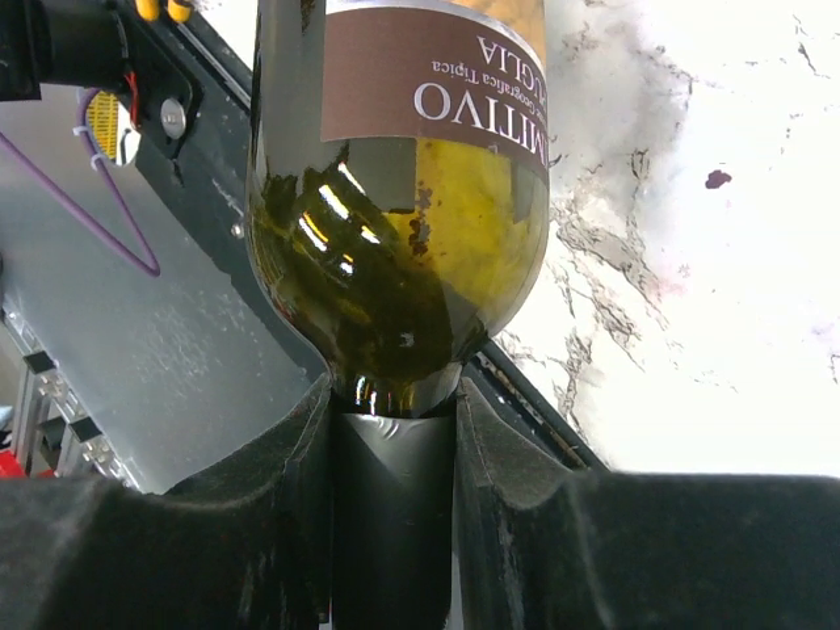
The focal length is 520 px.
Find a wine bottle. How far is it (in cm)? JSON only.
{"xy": [398, 222], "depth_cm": 9.8}
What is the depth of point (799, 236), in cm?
21.0
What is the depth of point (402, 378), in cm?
11.3
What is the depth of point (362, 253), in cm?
9.9
